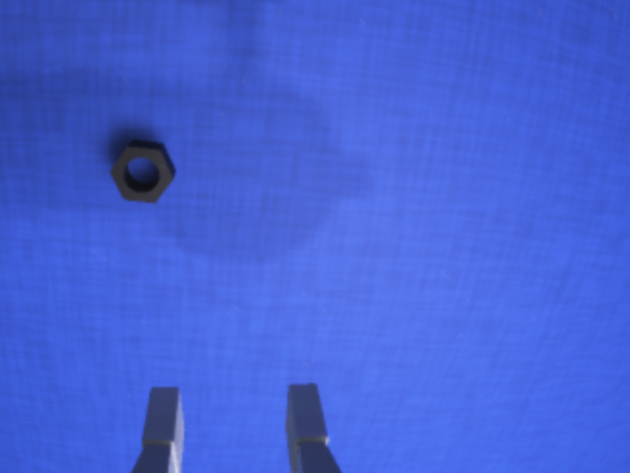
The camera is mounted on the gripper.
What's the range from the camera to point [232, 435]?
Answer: The estimated depth of point [232, 435] from the camera is 0.310 m.
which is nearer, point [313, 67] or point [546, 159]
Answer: Point [313, 67] and point [546, 159] differ in depth, and the closer of them is point [313, 67].
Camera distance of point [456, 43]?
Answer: The range from the camera to point [456, 43] is 0.226 m.
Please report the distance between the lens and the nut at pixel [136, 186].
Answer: The distance between the camera and the nut at pixel [136, 186] comes out to 0.223 m.
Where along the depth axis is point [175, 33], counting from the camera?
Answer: The range from the camera to point [175, 33] is 0.204 m.
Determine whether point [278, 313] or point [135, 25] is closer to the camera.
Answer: In this photo, of point [278, 313] and point [135, 25], the one closer to the camera is point [135, 25].
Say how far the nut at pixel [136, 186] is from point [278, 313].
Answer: The direct distance between the nut at pixel [136, 186] and point [278, 313] works out to 0.104 m.
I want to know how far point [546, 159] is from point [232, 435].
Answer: The 3D distance between point [546, 159] and point [232, 435] comes to 0.255 m.
